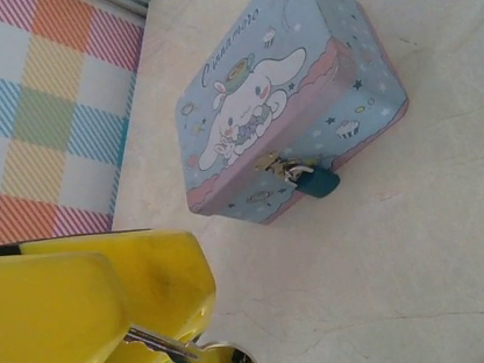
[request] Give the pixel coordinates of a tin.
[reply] column 291, row 93
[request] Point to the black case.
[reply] can't see any black case
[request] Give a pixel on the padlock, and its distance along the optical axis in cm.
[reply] column 314, row 182, 34.2 centimetres
